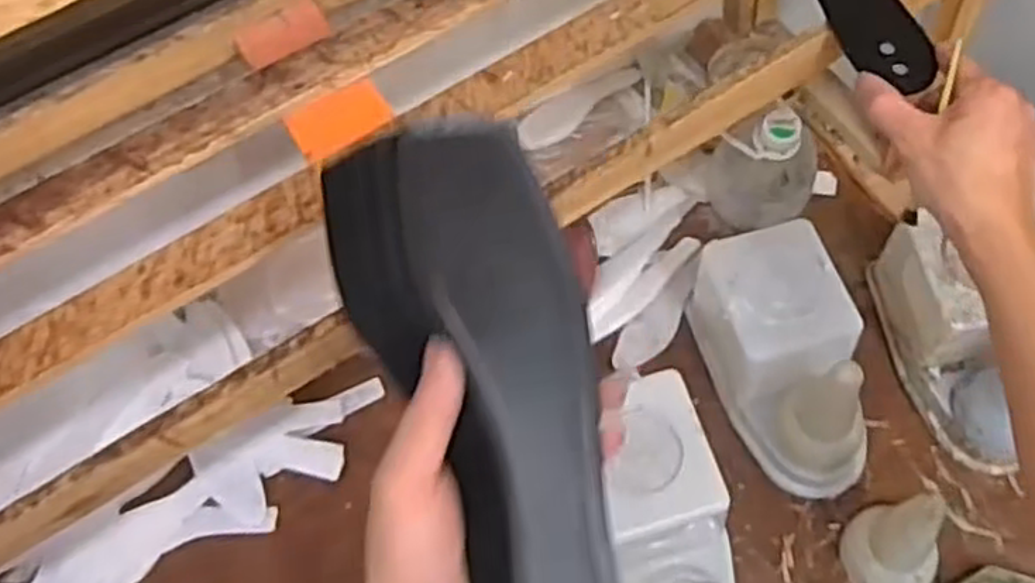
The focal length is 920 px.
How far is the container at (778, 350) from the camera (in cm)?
76.0
